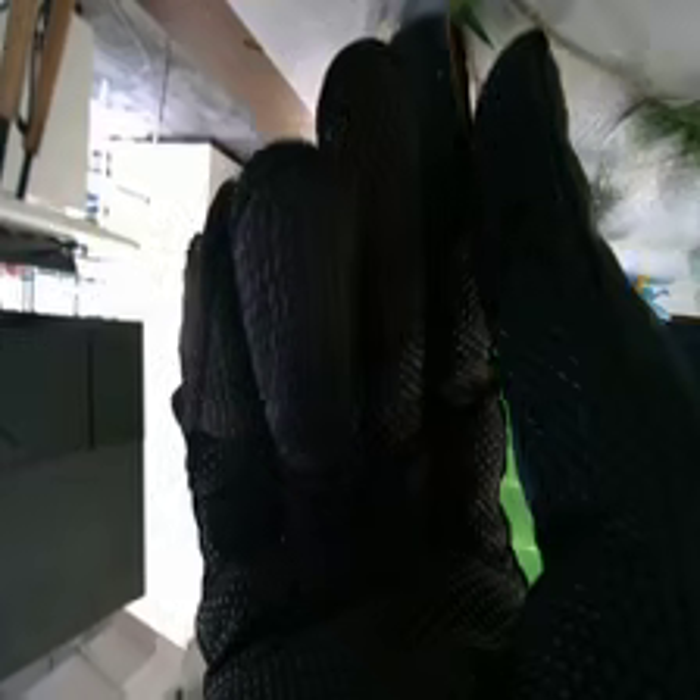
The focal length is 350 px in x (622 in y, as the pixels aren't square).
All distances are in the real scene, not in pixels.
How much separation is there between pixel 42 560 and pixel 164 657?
9.399 ft

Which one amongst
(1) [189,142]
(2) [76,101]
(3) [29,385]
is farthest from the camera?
(1) [189,142]

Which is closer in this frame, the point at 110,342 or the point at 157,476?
the point at 110,342

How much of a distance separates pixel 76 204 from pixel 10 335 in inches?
53.13

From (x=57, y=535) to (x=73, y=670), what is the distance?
2.921 meters

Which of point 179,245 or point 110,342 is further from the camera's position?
point 179,245

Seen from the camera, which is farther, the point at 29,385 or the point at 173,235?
the point at 173,235

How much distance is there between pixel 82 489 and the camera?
2.195 ft

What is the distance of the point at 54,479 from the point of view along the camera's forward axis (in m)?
0.629

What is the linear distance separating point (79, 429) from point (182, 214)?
2.137 metres

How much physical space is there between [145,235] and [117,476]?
227.2 cm

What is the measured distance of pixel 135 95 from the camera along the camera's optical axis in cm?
208.2

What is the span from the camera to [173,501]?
294.9 cm

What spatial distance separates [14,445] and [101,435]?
12.8 cm

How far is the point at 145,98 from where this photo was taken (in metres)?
2.104

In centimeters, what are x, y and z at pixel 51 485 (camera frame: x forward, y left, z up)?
(62.7, 54.1, -13.9)

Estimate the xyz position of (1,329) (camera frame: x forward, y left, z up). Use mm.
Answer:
(574, 575, 17)

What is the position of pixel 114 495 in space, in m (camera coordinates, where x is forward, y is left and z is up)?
(0.721, 0.493, -0.171)

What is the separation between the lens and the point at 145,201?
261.5 cm

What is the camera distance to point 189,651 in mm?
3027

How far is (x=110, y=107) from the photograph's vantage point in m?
2.263

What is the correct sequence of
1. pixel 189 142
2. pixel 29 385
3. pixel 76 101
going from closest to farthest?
pixel 29 385 < pixel 76 101 < pixel 189 142

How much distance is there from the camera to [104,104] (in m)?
2.235
